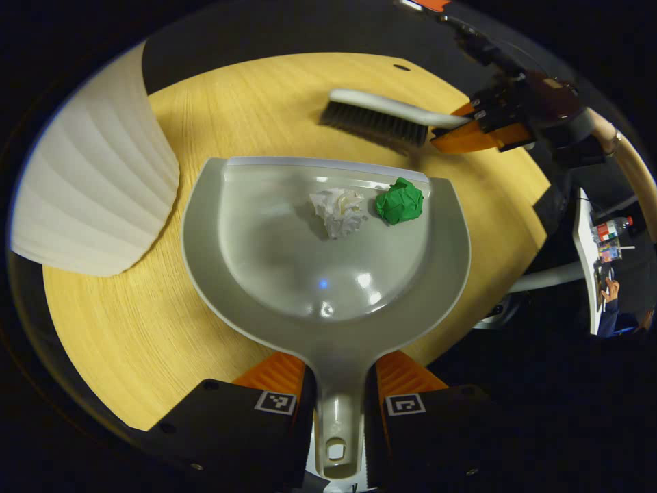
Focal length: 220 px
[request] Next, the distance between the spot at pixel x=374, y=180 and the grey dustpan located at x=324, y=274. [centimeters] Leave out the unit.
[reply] 9.5
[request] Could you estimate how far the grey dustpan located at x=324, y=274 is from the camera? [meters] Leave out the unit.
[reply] 0.158
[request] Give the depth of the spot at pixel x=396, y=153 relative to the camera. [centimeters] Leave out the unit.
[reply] 24.1
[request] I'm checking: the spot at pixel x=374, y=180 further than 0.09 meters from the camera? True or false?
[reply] True
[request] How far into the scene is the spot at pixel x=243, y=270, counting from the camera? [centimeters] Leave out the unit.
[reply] 15.1
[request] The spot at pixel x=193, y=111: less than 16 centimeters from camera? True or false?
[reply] False
